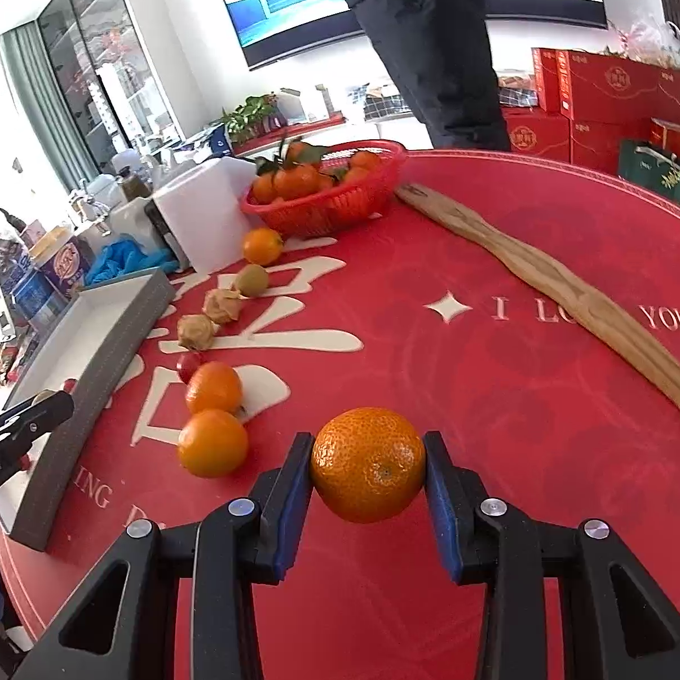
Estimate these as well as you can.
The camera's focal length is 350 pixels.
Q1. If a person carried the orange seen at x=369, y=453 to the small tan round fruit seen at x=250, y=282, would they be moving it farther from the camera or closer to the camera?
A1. Farther.

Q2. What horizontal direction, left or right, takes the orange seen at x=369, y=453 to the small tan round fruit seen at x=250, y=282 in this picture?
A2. Left.

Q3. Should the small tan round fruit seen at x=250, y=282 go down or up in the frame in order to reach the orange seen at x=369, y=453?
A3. Down.

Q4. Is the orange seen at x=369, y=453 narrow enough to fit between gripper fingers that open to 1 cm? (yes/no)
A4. No.

